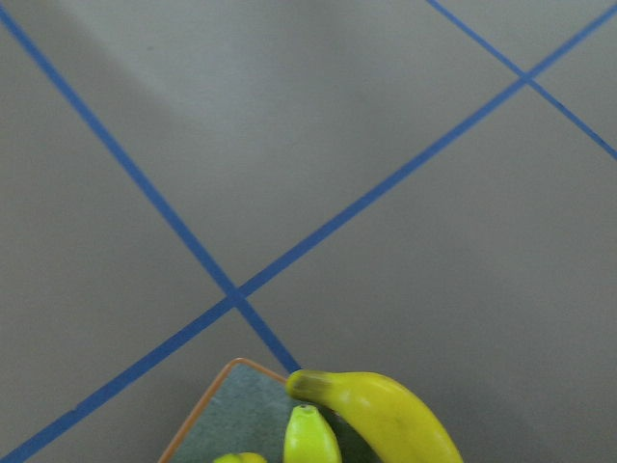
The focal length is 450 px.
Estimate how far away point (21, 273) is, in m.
0.332
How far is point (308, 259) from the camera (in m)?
0.369
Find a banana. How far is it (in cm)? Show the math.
Pixel: (392, 420)
Endpoints: (362, 437), (400, 384)
Span in pixels = √((400 − 362)² + (437 − 384)²) = 65 px
Actual span ≈ 3.6 cm
Distance = focal length × actual span ÷ span in pixels = 450 × 3.6 ÷ 65 = 24.9 cm
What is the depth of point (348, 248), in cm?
37.9
